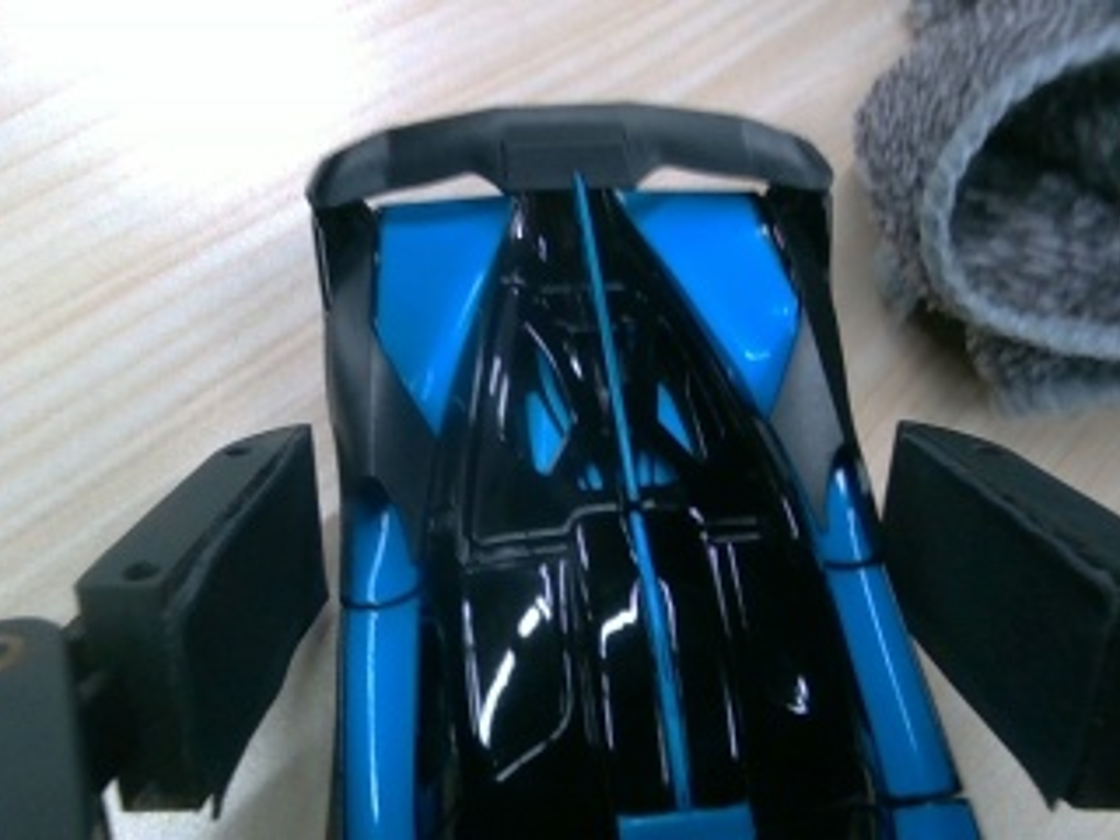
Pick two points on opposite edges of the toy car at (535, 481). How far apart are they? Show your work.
True size ≈ 5.4 cm
Opposite edges: (343, 490), (857, 467)
Size in the image = √((857 − 343)² + (490 − 467)²) = 515 px
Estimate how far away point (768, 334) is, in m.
0.092
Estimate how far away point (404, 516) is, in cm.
7.5
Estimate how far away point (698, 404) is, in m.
0.079
